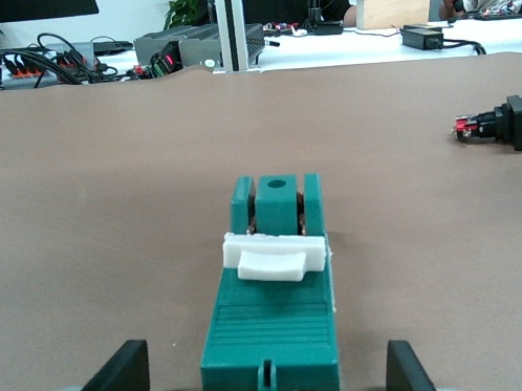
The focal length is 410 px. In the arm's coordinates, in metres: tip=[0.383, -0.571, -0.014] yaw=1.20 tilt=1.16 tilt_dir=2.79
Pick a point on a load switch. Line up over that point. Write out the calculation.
Load switch: pixel (275, 291)
Where the gripper would land: (267, 364)
Gap right in the image ≈ 0.006 m
Gap up in the image ≈ 0.004 m
Image right, in the arm's axes = (cos(yaw), sin(yaw)) = (cos(1.20), sin(1.20)) = (0.362, 0.932)
Image up, in the arm's axes = (-sin(yaw), cos(yaw)) = (-0.932, 0.362)
Move = gap right * image right + gap up * image up = 0.006 * (0.362, 0.932) + 0.004 * (-0.932, 0.362) = (-0.002, 0.007) m
Goal = tip + move = (0.383, -0.571) + (-0.002, 0.007) = (0.381, -0.564) m
Length of the move = sqrt((-0.002)^2 + 0.007^2) = 0.007 m
Lined up before moving (within 0.02 m)? 0.007 < 0.02, so yes
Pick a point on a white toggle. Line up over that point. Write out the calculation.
White toggle: pixel (275, 256)
Where the gripper would land: (267, 364)
Gap right in the image ≈ 0.006 m
Gap up in the image ≈ 0.018 m
Image right, in the arm's axes = (cos(yaw), sin(yaw)) = (cos(1.20), sin(1.20)) = (0.362, 0.932)
Image up, in the arm's axes = (-sin(yaw), cos(yaw)) = (-0.932, 0.362)
Move = gap right * image right + gap up * image up = 0.006 * (0.362, 0.932) + 0.018 * (-0.932, 0.362) = (-0.015, 0.012) m
Goal = tip + move = (0.383, -0.571) + (-0.015, 0.012) = (0.368, -0.559) m
Length of the move = sqrt((-0.015)^2 + 0.012^2) = 0.019 m
Lined up before moving (within 0.02 m)? 0.019 < 0.02, so yes
